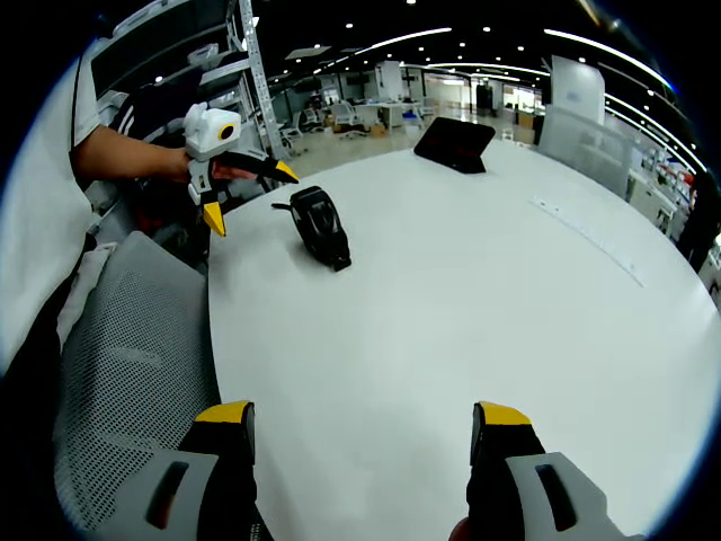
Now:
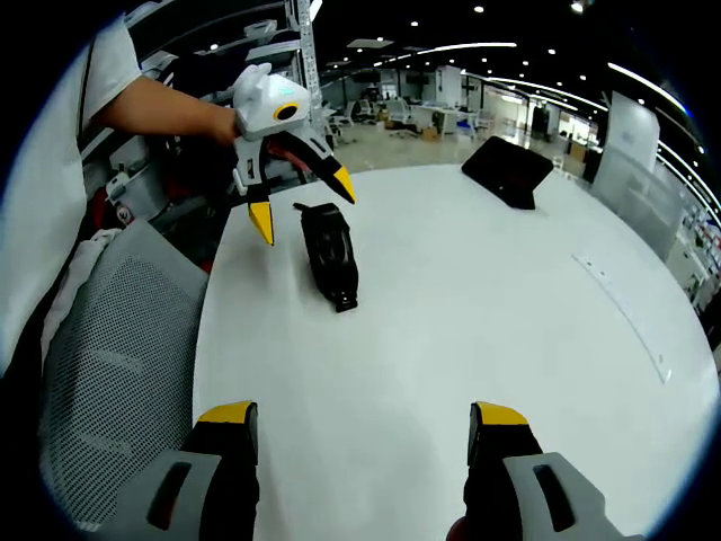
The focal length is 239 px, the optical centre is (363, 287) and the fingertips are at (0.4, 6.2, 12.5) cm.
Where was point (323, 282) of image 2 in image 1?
[319, 249]
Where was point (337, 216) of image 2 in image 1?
[321, 193]
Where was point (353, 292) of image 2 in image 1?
[347, 251]
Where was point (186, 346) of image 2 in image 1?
[200, 338]
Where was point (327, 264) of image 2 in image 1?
[321, 232]
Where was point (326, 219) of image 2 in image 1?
[313, 196]
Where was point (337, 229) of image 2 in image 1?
[324, 201]
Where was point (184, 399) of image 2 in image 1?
[207, 390]
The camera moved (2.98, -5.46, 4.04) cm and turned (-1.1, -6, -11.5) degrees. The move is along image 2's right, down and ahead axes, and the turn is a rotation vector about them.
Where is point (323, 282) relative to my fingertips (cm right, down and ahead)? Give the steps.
Match in image 1: (319, 249)
Lens distortion: small
Corrected for the turn = (319, 249) rotated by (1.1, 6, 11.5) degrees = (353, 239)
Shift in y = 239 - 282 = -43 px
Pixels from centre = 239 - 287 = -48 px
Depth = (focal length * move down - pixels from centre * move ahead) / shift = (239 * (-5.46) - (-48) * 4.04) / (-43) = (-1304.94 - (-193.92)) / (-43) = -1111.02 / (-43) = 25.8 cm
Right of the camera = (x - centre x) * depth / focal length = (323 - 363) * 25.8 / 239 = -4.3 cm
Down from the camera = (y - centre y) * depth / focal length = (282 - 287) * 25.8 / 239 = -0.5 cm
Offset = (right, down, depth) - fingertips = (-4.3, -0.5, 25.8) - (0.4, 6.2, 12.5) = (-4.7, -6.7, 13.3) cm
Is that point where the fingertips would close? no
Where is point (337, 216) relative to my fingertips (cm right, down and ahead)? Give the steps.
Match in image 1: (321, 193)
Lens distortion: too large to triangulate
Depth by eye ~ 23.8 cm
Right of the camera ~ -2.7 cm
Down from the camera ~ -7.3 cm
Offset = (right, down, depth) - fingertips = (-2.7, -7.3, 23.8) - (0.4, 6.2, 12.5) = (-3.1, -13.5, 11.3) cm
Is that point where the fingertips would close? no
